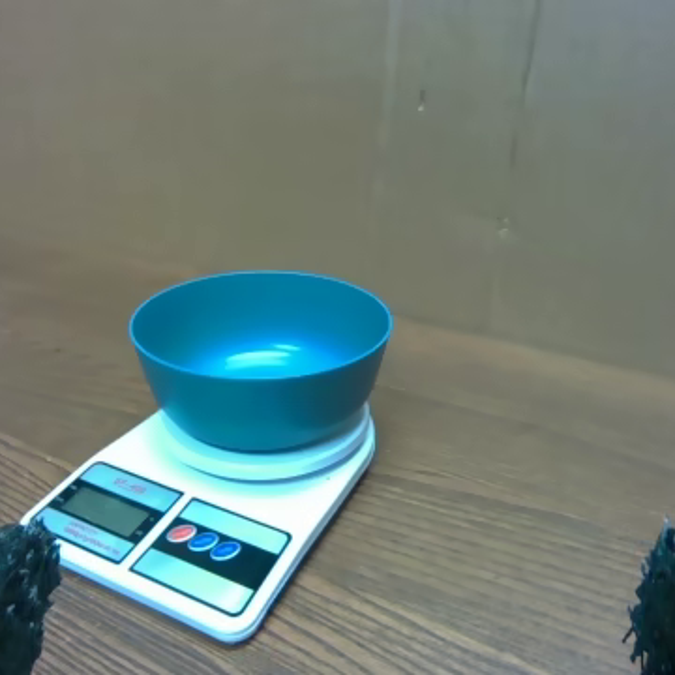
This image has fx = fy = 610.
Determine whether the scale near (186, 522) is down or up from the bowl near (257, 340) in the image.
A: up
B: down
-> B
Would you say the bowl near (257, 340) is narrower than 80 millimeters?
A: Yes
B: No
-> B
Identify the direction, left or right, in which the scale near (186, 522) must move to be horizontally centred in the picture.
A: right
B: left
-> A
